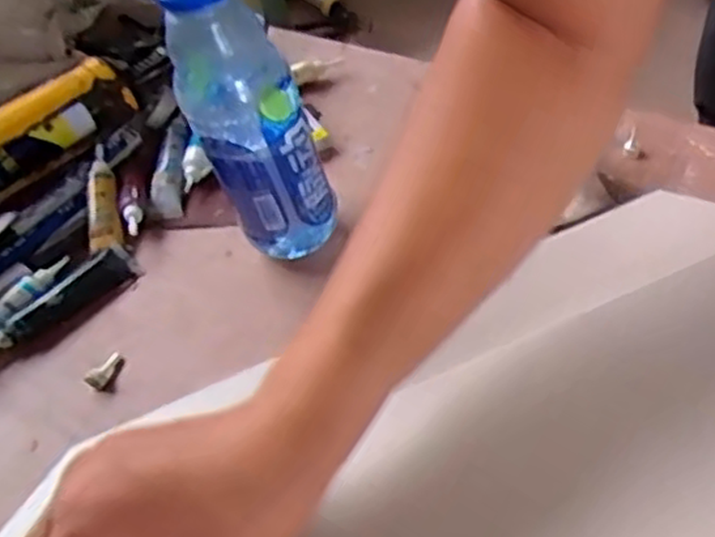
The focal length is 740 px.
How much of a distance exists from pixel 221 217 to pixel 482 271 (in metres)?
0.280

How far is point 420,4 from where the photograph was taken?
1972mm

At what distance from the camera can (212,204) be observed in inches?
22.81

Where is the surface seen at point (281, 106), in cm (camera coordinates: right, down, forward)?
(-3.9, -9.3, 45.0)

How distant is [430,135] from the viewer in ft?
1.188

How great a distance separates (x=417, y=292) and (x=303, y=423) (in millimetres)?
75

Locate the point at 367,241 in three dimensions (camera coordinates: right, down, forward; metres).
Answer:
(0.007, -0.012, 0.354)

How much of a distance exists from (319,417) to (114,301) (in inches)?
10.35

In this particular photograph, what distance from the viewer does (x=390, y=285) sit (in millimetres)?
337

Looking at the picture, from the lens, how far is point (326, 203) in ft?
1.689

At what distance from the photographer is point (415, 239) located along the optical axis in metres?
0.342

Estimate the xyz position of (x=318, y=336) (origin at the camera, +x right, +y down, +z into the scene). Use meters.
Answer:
(-0.015, 0.031, 0.340)

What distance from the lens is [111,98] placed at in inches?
24.77

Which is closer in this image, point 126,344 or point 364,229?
point 364,229

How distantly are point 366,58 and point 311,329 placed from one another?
1.301 ft

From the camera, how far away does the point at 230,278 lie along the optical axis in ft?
1.756

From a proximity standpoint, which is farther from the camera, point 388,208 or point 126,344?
point 126,344

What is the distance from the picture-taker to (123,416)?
1.564ft

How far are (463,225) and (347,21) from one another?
5.443 ft

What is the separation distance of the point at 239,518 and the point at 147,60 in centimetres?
42.9
